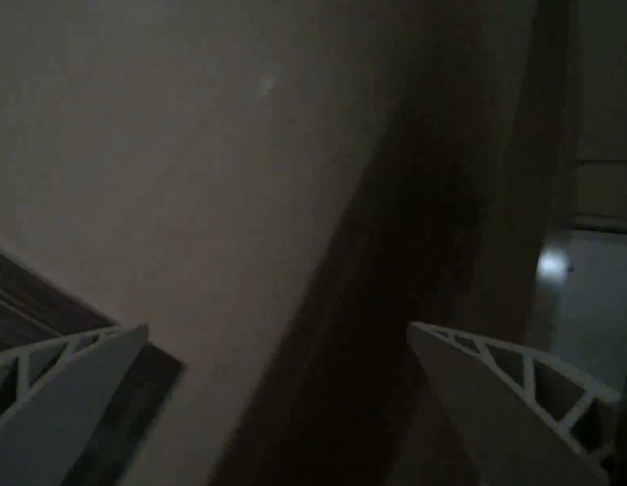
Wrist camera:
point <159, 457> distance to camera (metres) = 0.302
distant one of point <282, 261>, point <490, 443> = point <282, 261>
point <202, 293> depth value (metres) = 0.321
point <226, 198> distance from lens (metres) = 0.328
